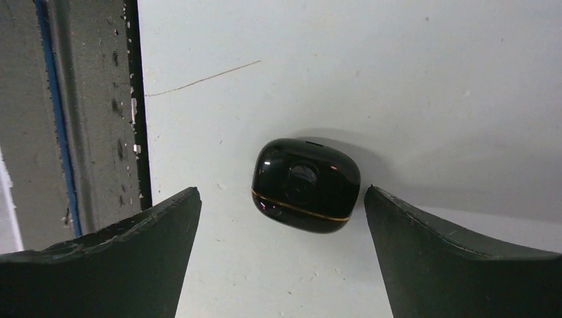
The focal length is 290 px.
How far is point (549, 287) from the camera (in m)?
0.051
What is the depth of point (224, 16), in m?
0.145
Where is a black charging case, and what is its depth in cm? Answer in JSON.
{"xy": [307, 177], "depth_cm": 13.5}
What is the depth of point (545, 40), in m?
0.115
